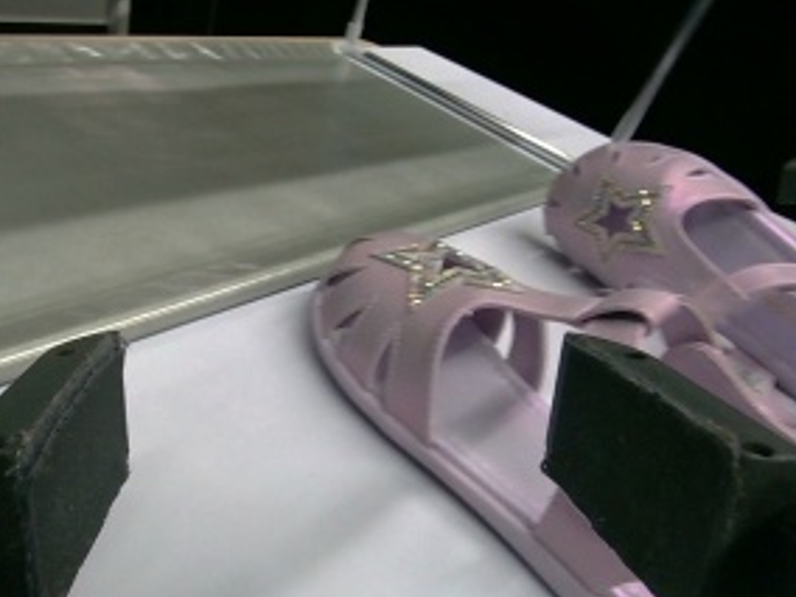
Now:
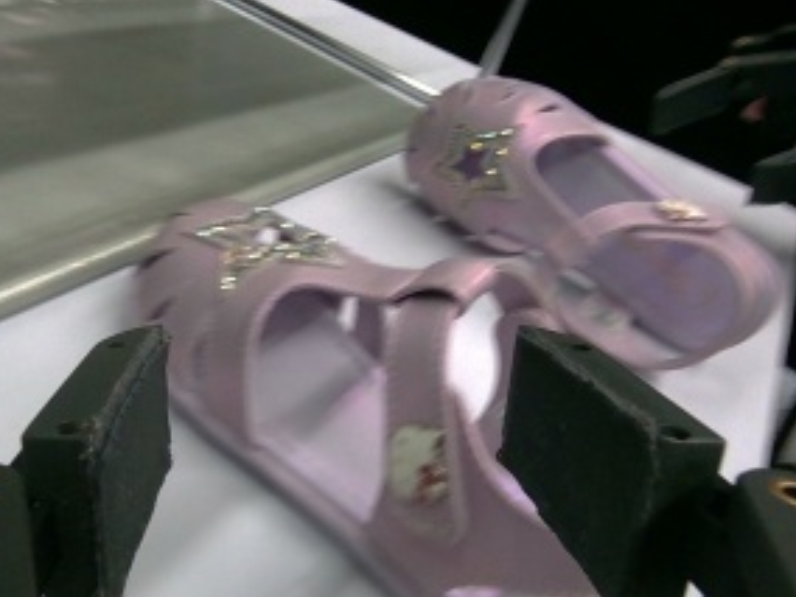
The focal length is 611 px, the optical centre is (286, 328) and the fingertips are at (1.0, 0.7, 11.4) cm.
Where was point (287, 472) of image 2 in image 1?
[460, 470]
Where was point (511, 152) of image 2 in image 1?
[658, 211]
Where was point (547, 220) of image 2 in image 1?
[693, 275]
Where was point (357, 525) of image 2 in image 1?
[526, 524]
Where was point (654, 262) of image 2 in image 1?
out of view
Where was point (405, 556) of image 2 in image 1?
[571, 555]
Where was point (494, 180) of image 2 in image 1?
[639, 236]
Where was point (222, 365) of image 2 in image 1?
[407, 370]
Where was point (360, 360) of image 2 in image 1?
[515, 382]
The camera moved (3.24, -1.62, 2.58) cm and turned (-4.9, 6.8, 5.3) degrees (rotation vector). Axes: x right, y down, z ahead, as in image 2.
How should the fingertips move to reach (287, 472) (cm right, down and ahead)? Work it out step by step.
In image 1: (460, 470)
Lens distortion: small
Corrected for the turn = (460, 470) rotated by (4.9, -6.8, -5.3) degrees = (391, 400)
Disparity in x = 391 - 287 = 104 px
Pixels from centre = 391 - 286 = 105 px
Depth = (focal length * move right - pixels from centre * move ahead) / disparity = (611 * 3.24 - 105 * 2.58) / 104 = (1979.64 - 270.9) / 104 = 1708.74 / 104 = 16.4 cm
Right of the camera = (x - centre x) * depth / focal length = (287 - 286) * 16.4 / 611 = 0.0 cm
Down from the camera = (y - centre y) * depth / focal length = (472 - 328) * 16.4 / 611 = 3.9 cm
From the fingertips = (right, down, depth) - fingertips = (0.0, 3.9, 16.4) - (1.0, 0.7, 11.4) = (-1.0, 3.2, 5.0) cm
Is that point where the fingertips would close? no
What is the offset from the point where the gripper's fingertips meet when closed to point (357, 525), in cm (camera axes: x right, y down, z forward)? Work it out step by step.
In image 1: (526, 524)
Lens distortion: small
Corrected for the turn = (526, 524) rotated by (4.9, -6.8, -5.3) degrees = (455, 443)
Disparity in x = 455 - 357 = 98 px
Pixels from centre = 455 - 286 = 169 px
Depth = (focal length * move right - pixels from centre * move ahead) / disparity = (611 * 3.24 - 169 * 2.58) / 98 = (1979.64 - 436.02) / 98 = 1543.62 / 98 = 15.8 cm
Right of the camera = (x - centre x) * depth / focal length = (357 - 286) * 15.8 / 611 = 1.8 cm
Down from the camera = (y - centre y) * depth / focal length = (525 - 328) * 15.8 / 611 = 5.1 cm
From the fingertips = (right, down, depth) - fingertips = (1.8, 5.1, 15.8) - (1.0, 0.7, 11.4) = (0.8, 4.4, 4.4) cm
Is that point where the fingertips would close? no
